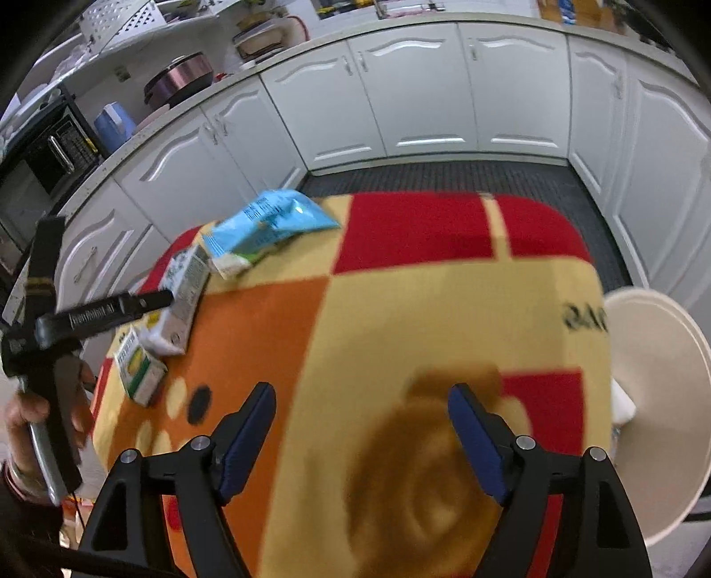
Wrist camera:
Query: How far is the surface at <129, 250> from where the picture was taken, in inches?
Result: Around 22 inches.
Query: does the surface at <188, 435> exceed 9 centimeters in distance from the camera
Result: Yes.
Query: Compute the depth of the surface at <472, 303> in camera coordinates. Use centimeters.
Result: It's about 16 centimeters away.
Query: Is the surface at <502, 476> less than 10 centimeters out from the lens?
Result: Yes.
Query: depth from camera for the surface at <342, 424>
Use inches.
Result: The camera is 6 inches from the surface at <342, 424>.
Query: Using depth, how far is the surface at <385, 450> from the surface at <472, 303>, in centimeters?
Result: My estimate is 10 centimeters.
